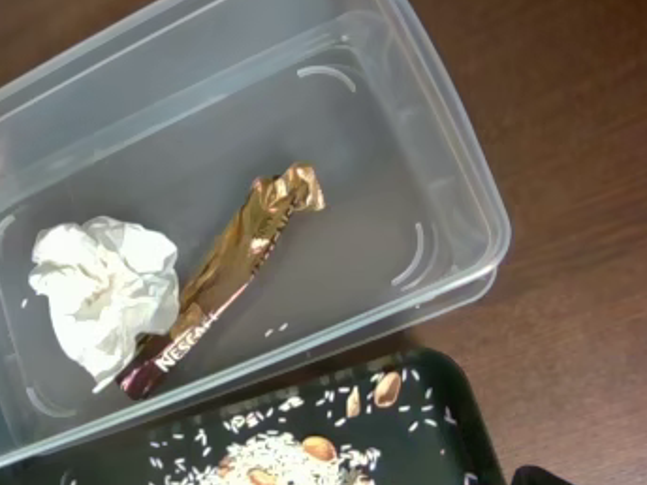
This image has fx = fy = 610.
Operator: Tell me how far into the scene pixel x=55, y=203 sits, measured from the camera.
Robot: It's 15.7 in away.
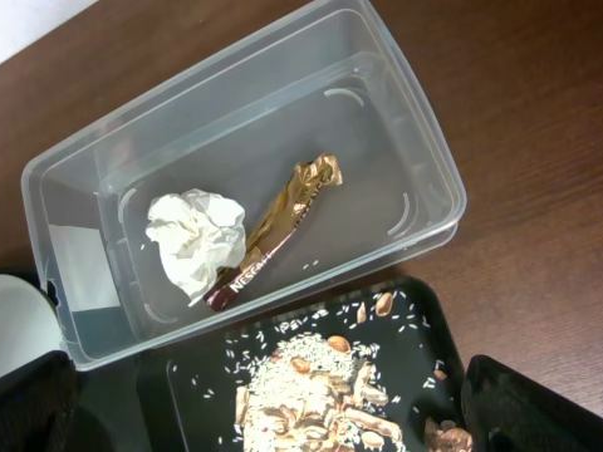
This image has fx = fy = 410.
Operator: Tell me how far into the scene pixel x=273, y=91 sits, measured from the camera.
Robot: It's 15.1 in away.
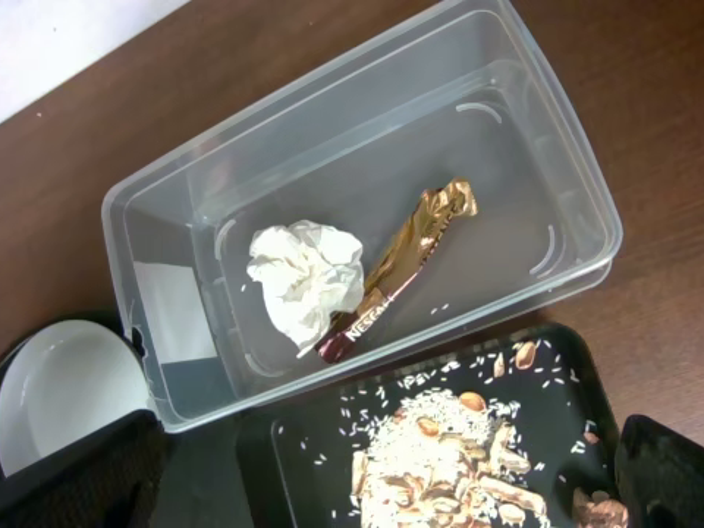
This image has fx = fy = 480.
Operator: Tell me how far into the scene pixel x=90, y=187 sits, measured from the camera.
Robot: It's 20.4 in away.
